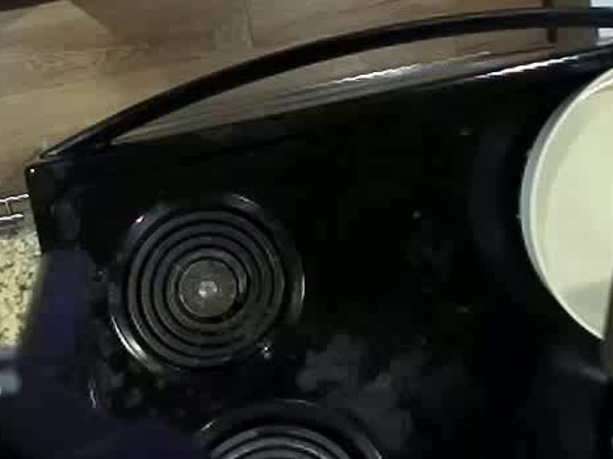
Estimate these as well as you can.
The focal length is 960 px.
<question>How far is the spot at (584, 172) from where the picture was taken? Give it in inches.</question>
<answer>The distance between the camera and the spot at (584, 172) comes out to 38.2 inches.</answer>
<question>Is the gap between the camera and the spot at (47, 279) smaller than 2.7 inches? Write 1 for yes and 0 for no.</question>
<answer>0</answer>
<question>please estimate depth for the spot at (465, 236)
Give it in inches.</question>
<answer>The spot at (465, 236) lies at roughly 38.0 inches from the camera.</answer>
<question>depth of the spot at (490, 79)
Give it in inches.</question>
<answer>The estimated depth of the spot at (490, 79) from the camera is 37.4 inches.</answer>
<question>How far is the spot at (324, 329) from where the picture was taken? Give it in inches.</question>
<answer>From the lens, the spot at (324, 329) is about 36.8 inches away.</answer>
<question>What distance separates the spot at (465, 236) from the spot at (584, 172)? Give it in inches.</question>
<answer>As the crow flies, the spot at (465, 236) to the spot at (584, 172) is 5.1 inches.</answer>
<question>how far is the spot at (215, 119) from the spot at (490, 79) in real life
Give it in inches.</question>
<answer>Taking depth into account, the spot at (490, 79) and the spot at (215, 119) are 10.5 inches apart.</answer>
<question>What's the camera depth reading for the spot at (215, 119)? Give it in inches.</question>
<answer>The spot at (215, 119) has a depth from the camera of 35.1 inches.</answer>
